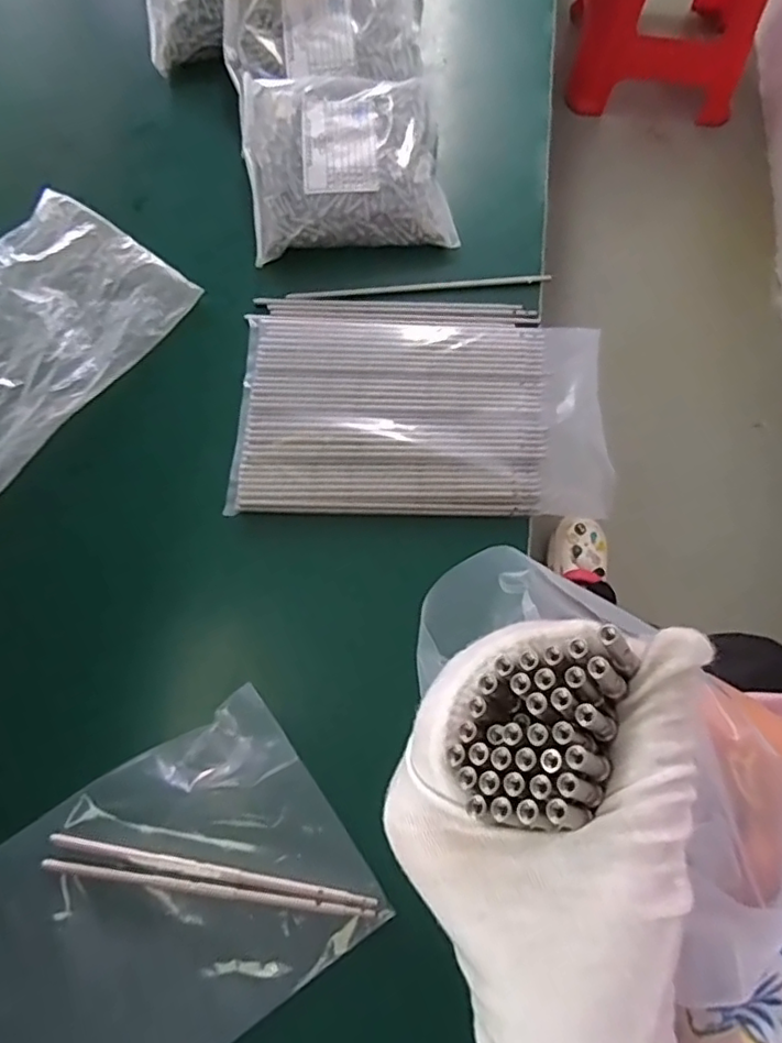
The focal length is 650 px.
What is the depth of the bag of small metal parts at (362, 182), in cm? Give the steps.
Endpoints: (245, 168), (436, 168)
Actual size ≈ 18.7 cm
Size in the image = 436 − 245 = 191 px
Distance from the camera = focal length × actual size / size in the image = 650 × 18.7 / 191 = 63.6 cm
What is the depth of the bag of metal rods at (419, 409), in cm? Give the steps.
Endpoints: (241, 407), (601, 412)
Actual size ≈ 32.1 cm
Size in the image = √((601 − 241)² + (412 − 407)²) = 360 px
Distance from the camera = focal length × actual size / size in the image = 650 × 32.1 / 360 = 58.0 cm
